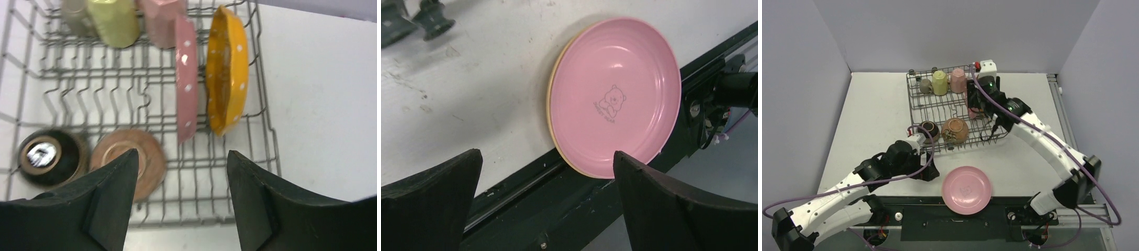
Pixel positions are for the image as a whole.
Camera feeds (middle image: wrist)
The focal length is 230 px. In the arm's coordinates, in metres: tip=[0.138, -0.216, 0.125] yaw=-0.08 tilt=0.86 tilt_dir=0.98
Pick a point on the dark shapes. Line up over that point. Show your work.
Dark shapes: pixel (386, 21)
Going straight down, the gripper lands at: (498, 128)
Offset right in the picture ≈ -0.082 m
Offset up in the picture ≈ 0.077 m
Picture right, in the arm's axes = (cos(yaw), sin(yaw)) = (cos(-0.08), sin(-0.08)) = (0.997, -0.080)
Picture up, in the arm's axes = (-sin(yaw), cos(yaw)) = (0.080, 0.997)
Move = offset right × picture right + offset up × picture up = -0.082 × (0.997, -0.080) + 0.077 × (0.080, 0.997) = (-0.076, 0.083) m
Goal = tip + move = (0.138, -0.216) + (-0.076, 0.083) = (0.062, -0.133) m
Length of the move = √((-0.076)² + 0.083²) = 0.113 m
Already lined up (within 0.02 m)? 0.113 ≥ 0.02, so no
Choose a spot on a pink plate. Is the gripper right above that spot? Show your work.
Pink plate: pixel (616, 99)
Going straight down, the gripper lands at: (498, 128)
Offset right in the picture ≈ 0.159 m
Offset up in the picture ≈ 0.031 m
Picture right, in the arm's axes = (cos(yaw), sin(yaw)) = (cos(-0.08), sin(-0.08)) = (0.997, -0.080)
Picture up, in the arm's axes = (-sin(yaw), cos(yaw)) = (0.080, 0.997)
Move = offset right × picture right + offset up × picture up = 0.159 × (0.997, -0.080) + 0.031 × (0.080, 0.997) = (0.161, 0.018) m
Goal = tip + move = (0.138, -0.216) + (0.161, 0.018) = (0.299, -0.198) m
Length of the move = √(0.161² + 0.018²) = 0.162 m
Lined up (within 0.02 m)? 0.162 ≥ 0.02, so no
